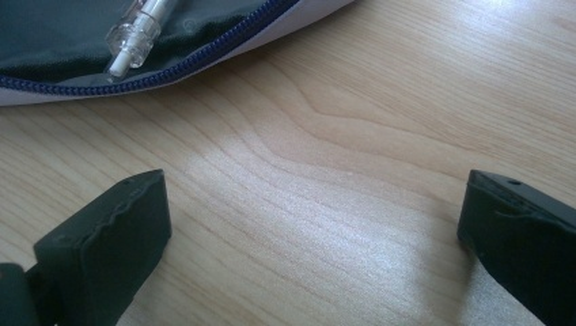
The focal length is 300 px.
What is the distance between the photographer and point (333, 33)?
0.451ft

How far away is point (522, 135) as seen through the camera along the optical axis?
0.368 ft

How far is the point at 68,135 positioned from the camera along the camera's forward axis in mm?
113

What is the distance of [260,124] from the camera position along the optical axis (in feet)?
0.377

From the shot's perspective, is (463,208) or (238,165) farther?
(238,165)

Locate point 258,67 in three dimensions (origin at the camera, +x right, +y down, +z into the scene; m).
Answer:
(-0.012, -0.041, 0.128)

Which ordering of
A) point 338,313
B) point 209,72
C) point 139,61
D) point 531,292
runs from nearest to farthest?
point 531,292 < point 338,313 < point 139,61 < point 209,72

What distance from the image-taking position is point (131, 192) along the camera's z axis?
67 mm

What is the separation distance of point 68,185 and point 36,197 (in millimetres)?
11

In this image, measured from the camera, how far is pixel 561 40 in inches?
5.32

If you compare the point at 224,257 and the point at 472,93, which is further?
the point at 472,93

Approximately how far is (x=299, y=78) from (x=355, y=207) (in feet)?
0.196

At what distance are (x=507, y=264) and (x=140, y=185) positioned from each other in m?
0.089

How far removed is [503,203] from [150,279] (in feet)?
0.322

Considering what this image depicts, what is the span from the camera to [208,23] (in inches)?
4.70

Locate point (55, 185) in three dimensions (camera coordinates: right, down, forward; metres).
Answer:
(-0.082, 0.008, 0.104)

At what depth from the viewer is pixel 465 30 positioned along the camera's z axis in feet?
0.453

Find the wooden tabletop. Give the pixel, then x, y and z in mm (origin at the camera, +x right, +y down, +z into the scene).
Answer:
[379, 136], at (35, -10, 112)
